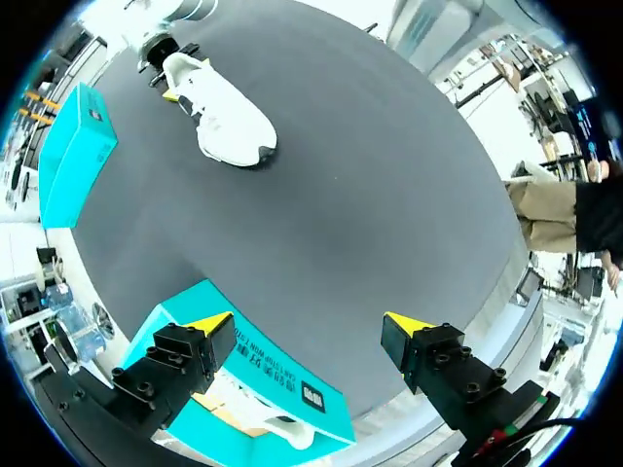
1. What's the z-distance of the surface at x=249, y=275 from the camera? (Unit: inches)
12.7in
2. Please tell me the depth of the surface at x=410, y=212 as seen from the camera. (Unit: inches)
13.2in
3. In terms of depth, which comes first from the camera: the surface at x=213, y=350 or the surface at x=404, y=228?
the surface at x=213, y=350
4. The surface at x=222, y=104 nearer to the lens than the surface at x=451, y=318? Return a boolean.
true
